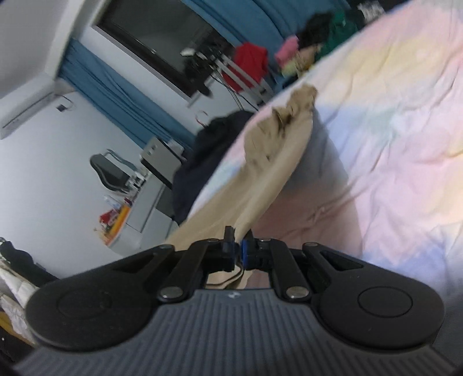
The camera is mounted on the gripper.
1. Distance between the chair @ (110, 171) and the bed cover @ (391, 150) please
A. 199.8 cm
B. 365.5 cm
A
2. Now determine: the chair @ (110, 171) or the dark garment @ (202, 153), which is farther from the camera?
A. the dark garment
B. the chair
B
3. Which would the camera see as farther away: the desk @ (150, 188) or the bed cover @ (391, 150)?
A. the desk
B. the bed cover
A
